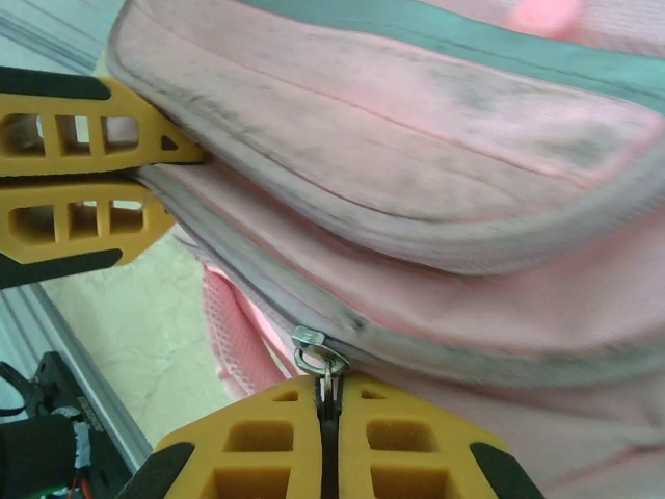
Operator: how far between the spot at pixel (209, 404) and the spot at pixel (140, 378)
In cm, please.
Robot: about 8.7 cm
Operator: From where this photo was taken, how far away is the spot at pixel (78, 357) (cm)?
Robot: about 39.9 cm
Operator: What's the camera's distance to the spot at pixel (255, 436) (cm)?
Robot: about 7.2 cm
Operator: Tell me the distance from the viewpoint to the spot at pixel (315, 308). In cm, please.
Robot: about 9.1 cm
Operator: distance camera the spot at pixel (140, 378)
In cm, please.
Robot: about 34.1 cm
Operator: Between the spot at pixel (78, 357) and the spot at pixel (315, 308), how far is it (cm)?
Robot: about 40.8 cm
